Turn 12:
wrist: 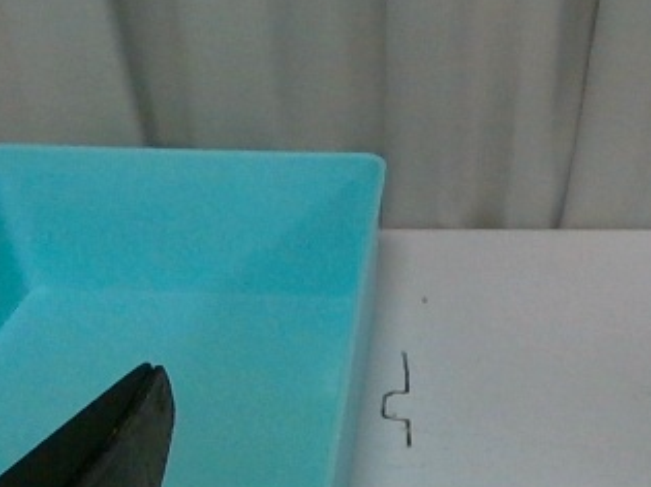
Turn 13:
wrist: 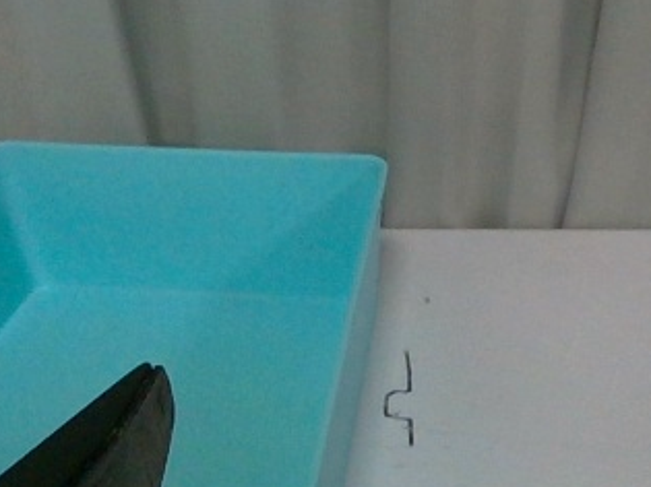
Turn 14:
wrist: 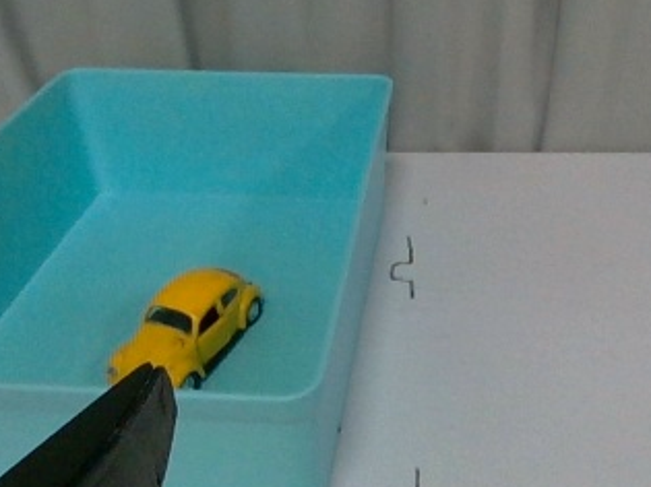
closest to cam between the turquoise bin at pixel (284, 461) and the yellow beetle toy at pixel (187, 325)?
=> The turquoise bin
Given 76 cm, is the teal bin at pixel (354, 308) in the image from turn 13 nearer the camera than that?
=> Yes
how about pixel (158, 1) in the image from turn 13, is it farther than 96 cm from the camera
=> No
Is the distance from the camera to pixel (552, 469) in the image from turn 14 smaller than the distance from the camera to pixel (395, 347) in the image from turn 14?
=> Yes
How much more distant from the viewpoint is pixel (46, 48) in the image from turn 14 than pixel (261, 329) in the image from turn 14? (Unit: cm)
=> 12.1 cm
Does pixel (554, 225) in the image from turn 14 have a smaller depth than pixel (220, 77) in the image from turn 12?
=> No
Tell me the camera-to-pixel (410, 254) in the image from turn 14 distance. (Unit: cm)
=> 57.4 cm
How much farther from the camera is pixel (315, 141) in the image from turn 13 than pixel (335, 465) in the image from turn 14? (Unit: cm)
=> 13.1 cm
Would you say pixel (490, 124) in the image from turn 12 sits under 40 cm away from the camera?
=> No
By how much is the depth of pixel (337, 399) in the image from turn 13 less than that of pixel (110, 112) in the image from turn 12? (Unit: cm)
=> 21.8 cm
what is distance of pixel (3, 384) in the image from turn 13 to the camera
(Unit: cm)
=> 48.4 cm
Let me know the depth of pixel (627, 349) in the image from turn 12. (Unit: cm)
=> 47.7 cm
